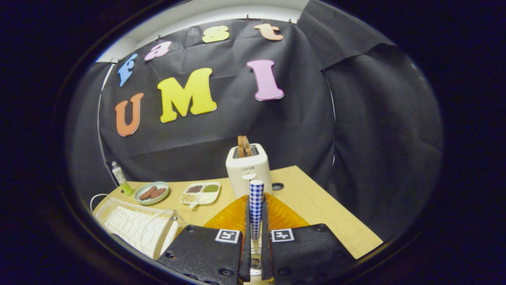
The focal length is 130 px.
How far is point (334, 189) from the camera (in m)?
0.755
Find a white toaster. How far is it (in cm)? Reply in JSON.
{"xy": [248, 170], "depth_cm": 34.6}
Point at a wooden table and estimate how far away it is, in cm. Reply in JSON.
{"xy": [324, 213], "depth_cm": 29.2}
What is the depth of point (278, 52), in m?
0.593
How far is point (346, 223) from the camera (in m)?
0.215
